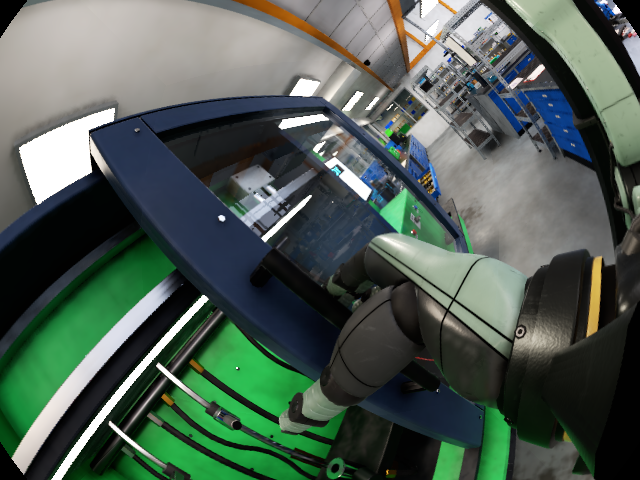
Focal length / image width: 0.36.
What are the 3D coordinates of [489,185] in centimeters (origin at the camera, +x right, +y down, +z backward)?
(228.8, -73.6, -242.5)

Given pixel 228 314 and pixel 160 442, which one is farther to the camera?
pixel 160 442

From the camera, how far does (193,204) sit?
0.789ft

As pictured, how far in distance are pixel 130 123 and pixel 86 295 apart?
312 mm

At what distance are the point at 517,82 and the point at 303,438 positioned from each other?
311.7 centimetres

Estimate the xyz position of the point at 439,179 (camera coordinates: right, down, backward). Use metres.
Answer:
(2.588, -1.310, -4.357)

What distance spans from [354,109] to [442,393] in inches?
262.75

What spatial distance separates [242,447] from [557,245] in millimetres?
2107

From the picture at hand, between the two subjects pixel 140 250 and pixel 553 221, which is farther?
pixel 553 221

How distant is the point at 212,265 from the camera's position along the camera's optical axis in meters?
0.22

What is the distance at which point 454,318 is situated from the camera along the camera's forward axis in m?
0.06

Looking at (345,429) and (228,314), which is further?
(345,429)

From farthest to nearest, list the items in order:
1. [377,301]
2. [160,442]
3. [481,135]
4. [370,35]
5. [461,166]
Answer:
1. [461,166]
2. [481,135]
3. [370,35]
4. [160,442]
5. [377,301]

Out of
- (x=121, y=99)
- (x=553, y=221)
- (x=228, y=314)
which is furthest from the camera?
(x=553, y=221)

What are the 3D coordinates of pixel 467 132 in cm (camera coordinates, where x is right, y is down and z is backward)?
(391.8, -285.6, -470.5)

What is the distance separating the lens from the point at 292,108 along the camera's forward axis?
0.60 metres

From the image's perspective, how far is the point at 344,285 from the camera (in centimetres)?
19.2

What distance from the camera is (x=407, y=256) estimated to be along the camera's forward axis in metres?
0.10

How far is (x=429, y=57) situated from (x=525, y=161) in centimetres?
738.9

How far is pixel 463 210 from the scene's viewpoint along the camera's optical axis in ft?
8.80

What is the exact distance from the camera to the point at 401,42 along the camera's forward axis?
128.33 inches

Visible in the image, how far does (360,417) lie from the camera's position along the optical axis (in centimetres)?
48.5

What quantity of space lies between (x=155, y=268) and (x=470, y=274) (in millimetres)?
490
